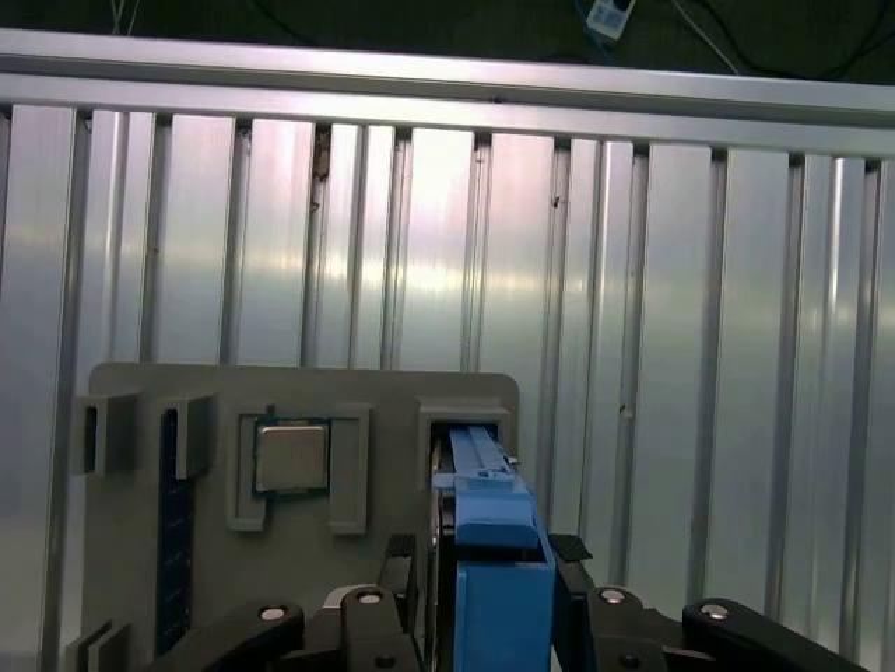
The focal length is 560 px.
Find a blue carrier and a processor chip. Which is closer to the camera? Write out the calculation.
Blue carrier: at (492, 562), depth ≈ 11.6 cm
Processor chip: at (291, 454), depth ≈ 25.6 cm
Depths: 11.6 < 25.6
Answer: blue carrier
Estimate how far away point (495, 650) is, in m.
0.11
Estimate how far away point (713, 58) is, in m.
1.11
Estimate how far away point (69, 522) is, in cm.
27.2
